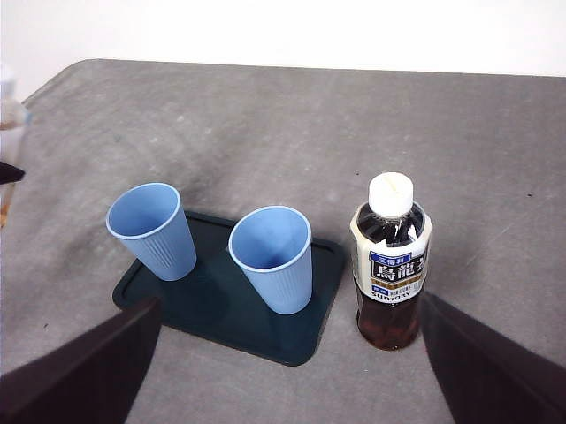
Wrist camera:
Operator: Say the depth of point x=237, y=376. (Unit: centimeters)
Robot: 41.4 cm
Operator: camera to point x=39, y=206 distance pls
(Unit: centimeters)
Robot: 64.2 cm
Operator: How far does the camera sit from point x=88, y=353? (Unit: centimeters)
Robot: 8.6 cm
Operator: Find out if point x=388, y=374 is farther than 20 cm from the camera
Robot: yes
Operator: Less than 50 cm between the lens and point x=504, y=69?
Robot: no
